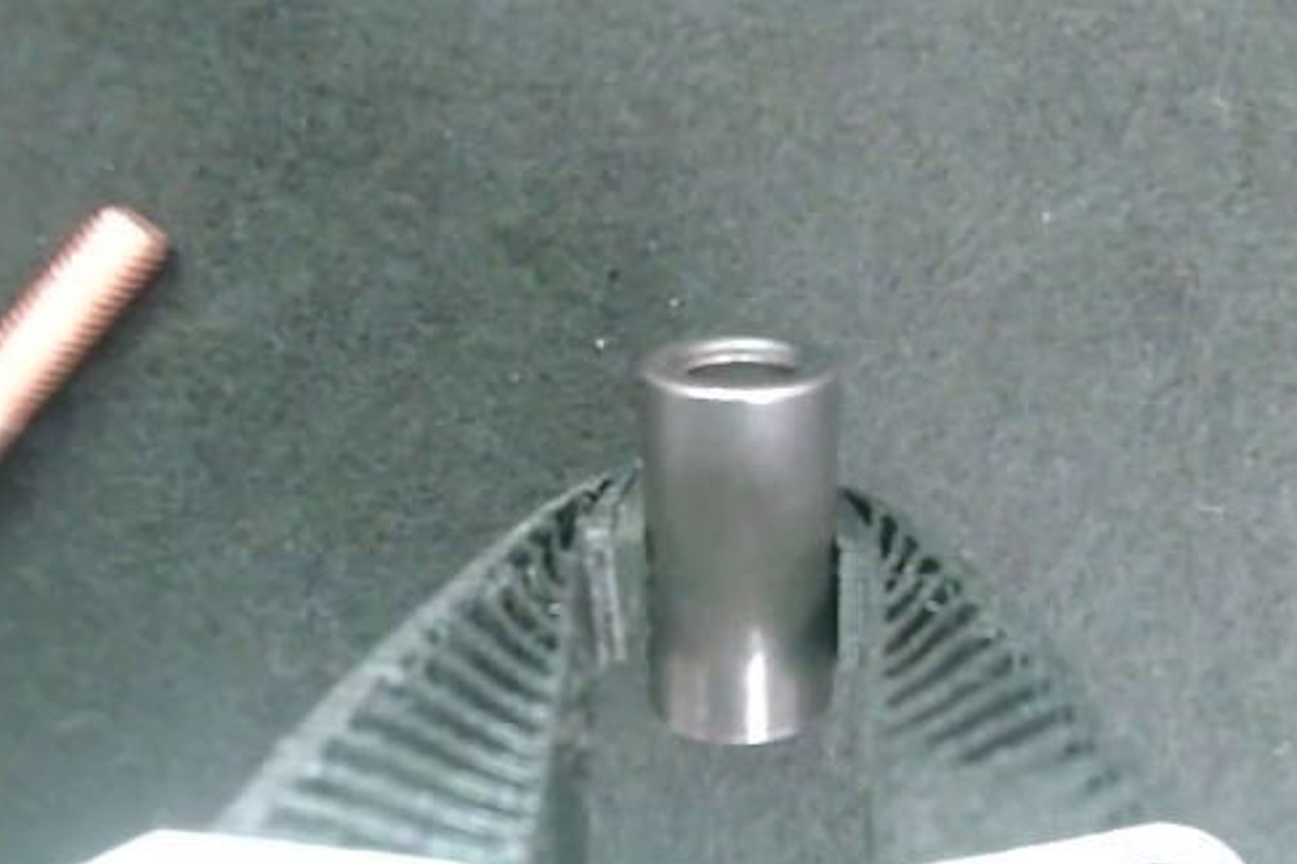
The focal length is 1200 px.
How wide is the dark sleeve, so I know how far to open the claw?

1.7 cm

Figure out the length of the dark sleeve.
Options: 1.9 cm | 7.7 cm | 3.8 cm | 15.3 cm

3.8 cm

